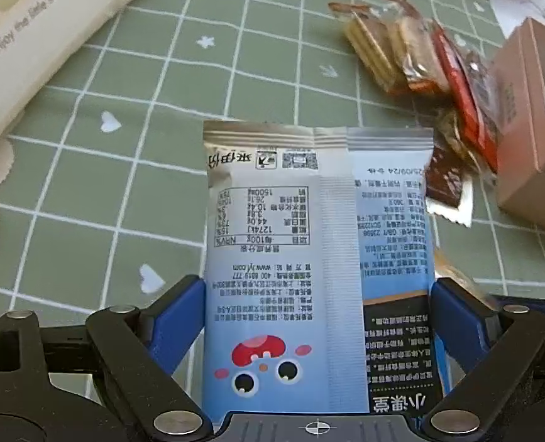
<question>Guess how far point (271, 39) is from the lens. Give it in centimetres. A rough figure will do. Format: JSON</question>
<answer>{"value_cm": 36}</answer>
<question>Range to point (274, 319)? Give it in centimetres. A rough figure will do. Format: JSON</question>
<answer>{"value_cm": 13}</answer>
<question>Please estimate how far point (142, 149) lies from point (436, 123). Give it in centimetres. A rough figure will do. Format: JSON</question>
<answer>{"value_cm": 23}</answer>
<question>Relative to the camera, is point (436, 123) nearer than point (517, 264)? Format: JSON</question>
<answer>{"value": false}</answer>
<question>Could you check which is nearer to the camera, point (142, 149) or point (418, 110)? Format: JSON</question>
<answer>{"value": "point (142, 149)"}</answer>
